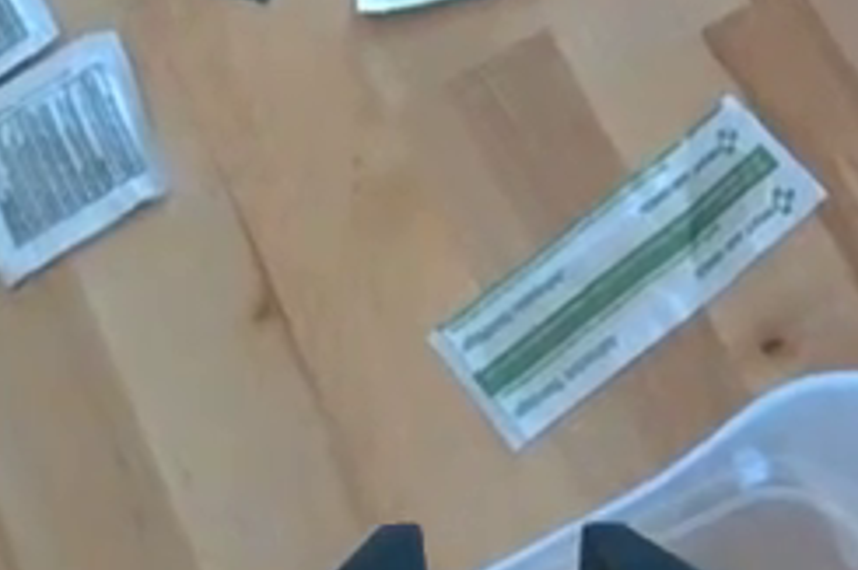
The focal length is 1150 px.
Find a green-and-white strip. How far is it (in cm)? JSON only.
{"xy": [660, 246], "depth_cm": 26.1}
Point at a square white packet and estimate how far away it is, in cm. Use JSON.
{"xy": [54, 152], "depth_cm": 29.8}
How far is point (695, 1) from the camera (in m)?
0.268
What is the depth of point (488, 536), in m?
0.260
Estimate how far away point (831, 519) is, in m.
0.244
